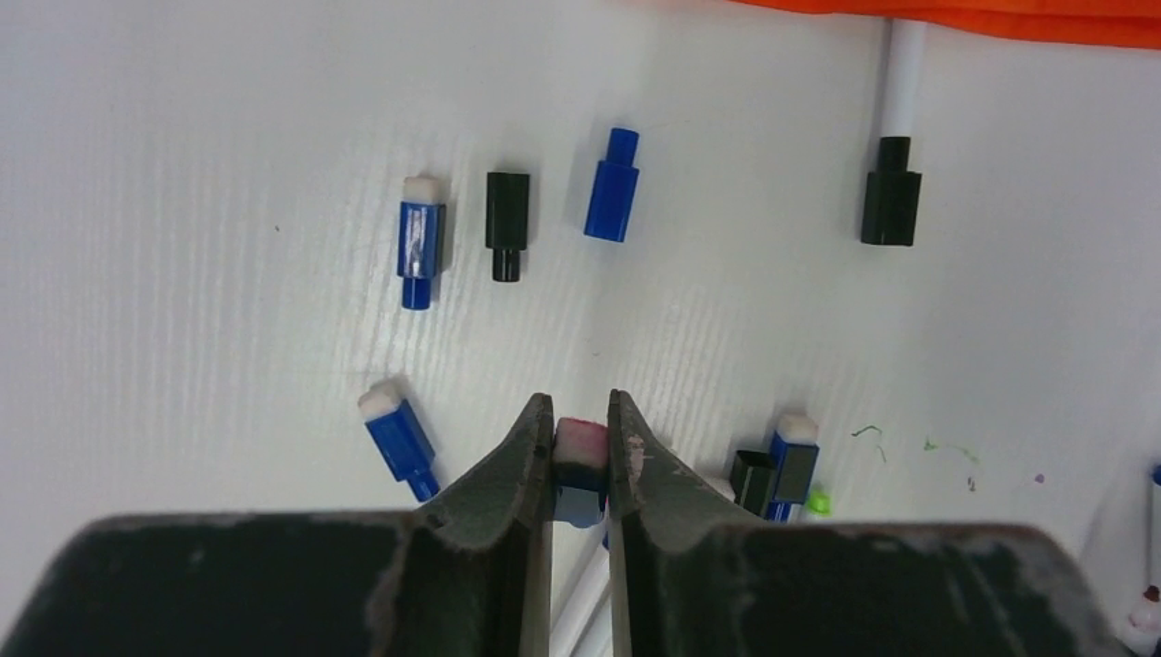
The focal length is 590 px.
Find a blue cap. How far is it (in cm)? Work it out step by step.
Location: (615, 185)
Edges: (603, 239), (626, 129)
Apparent span = √((626 − 603)² + (239 − 129)²) = 112 px
True span ≈ 3.3 cm
Distance = focal length × true span ÷ apparent span = 590 × 3.3 ÷ 112 = 17.4 cm
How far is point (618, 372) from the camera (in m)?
0.203
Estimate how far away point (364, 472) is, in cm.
20.7
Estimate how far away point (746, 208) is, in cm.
19.1
